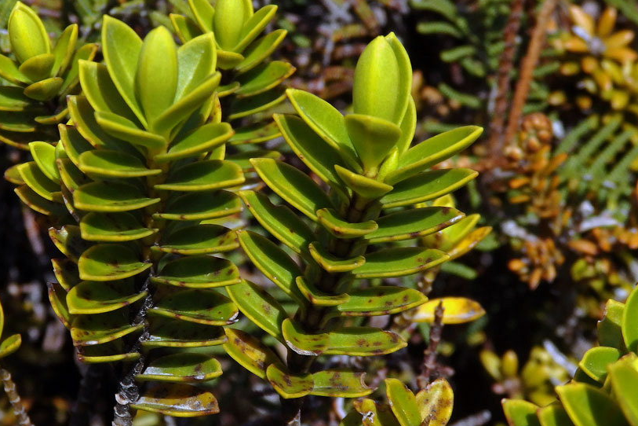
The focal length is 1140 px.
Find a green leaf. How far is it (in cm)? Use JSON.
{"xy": [122, 60], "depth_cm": 18.9}
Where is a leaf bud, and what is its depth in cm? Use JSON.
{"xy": [156, 73], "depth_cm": 17.9}
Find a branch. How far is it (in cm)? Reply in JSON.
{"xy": [27, 421], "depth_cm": 23.1}
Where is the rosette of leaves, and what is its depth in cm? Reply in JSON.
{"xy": [141, 220], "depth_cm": 19.7}
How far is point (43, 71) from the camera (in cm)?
21.7
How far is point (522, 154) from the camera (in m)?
0.316
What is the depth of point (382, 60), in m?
0.182
